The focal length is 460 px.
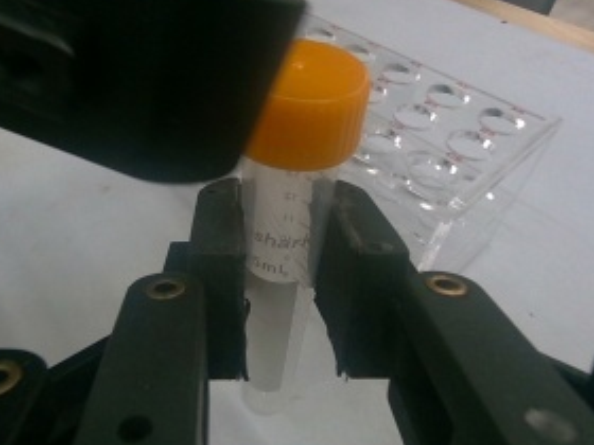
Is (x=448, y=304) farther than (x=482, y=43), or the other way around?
(x=482, y=43)

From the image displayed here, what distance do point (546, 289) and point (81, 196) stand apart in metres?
0.234

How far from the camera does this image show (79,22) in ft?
0.122

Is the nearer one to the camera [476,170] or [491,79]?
[476,170]

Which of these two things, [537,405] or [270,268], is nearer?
[537,405]

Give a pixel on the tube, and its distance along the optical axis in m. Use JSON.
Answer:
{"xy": [306, 104], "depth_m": 0.066}

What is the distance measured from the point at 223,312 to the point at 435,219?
0.311 feet

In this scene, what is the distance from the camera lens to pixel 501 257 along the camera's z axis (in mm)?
237

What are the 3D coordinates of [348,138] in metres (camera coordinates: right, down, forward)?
(0.008, -0.013, 0.073)

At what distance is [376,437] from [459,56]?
0.317 metres

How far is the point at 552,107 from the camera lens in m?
0.341

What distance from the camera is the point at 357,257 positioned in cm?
7.8

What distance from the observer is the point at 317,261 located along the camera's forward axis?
0.301 ft

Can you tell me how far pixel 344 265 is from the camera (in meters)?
0.082

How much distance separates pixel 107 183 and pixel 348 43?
0.480 feet

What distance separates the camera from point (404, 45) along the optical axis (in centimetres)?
39.0

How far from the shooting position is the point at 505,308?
0.708ft

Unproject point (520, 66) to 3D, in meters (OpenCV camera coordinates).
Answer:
(0.173, -0.122, 0.380)
